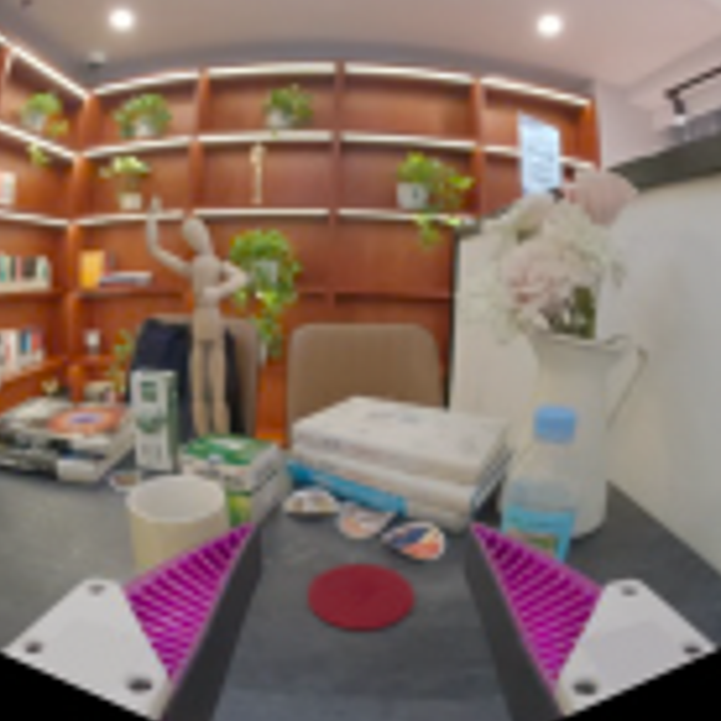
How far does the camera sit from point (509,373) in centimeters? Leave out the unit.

98.2

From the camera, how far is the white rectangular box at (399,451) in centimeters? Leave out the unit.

48.6

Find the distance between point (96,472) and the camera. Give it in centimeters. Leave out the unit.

49.2

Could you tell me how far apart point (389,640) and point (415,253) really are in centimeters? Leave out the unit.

233.1

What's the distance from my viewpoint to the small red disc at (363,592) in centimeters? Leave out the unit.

34.9

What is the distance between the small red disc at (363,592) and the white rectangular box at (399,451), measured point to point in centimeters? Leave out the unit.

17.3

